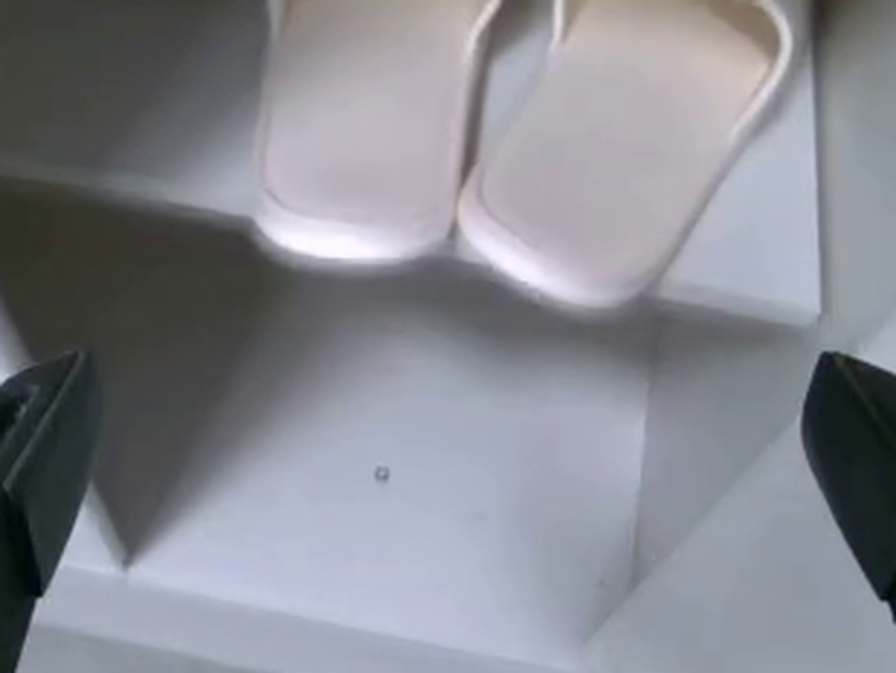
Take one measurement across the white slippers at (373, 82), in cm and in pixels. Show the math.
Actual span ≈ 7.4 cm
Edges: (264, 77), (473, 88)
Span in the image = √((473 − 264)² + (88 − 77)²) = 209 px
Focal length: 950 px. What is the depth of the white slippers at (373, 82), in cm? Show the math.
Depth = focal length × actual span / span in the image = 950 × 7.4 / 209 = 33.6 cm
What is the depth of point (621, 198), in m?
0.317
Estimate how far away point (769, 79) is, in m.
0.327
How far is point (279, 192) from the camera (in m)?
0.323
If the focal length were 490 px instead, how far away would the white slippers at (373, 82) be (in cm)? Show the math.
Depth = focal length × actual span / span in the image = 490 × 7.4 / 209 = 17.3 cm
